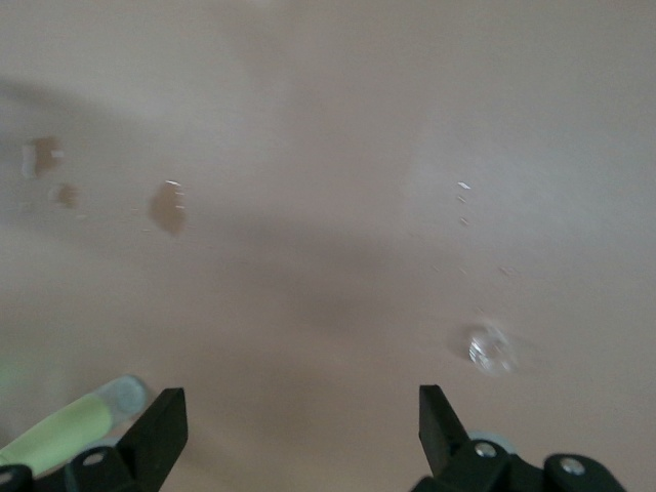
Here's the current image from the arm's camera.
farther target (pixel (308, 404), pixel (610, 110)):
Pixel (308, 404).
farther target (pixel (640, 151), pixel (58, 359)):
Pixel (58, 359).
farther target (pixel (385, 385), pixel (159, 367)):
Pixel (159, 367).
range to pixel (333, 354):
606 millimeters.
